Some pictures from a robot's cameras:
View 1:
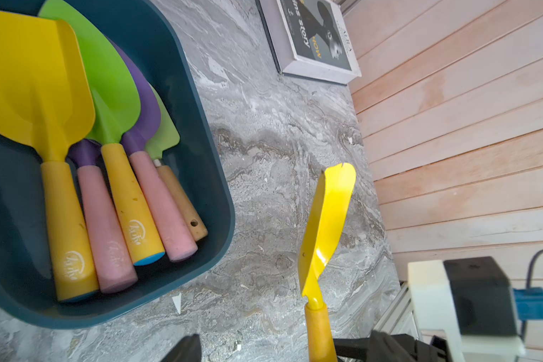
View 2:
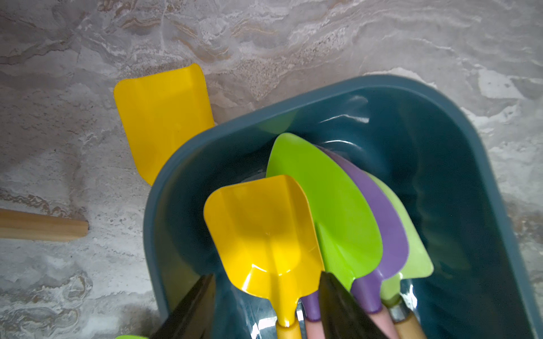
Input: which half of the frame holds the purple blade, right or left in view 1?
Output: left
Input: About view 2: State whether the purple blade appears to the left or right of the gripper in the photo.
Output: right
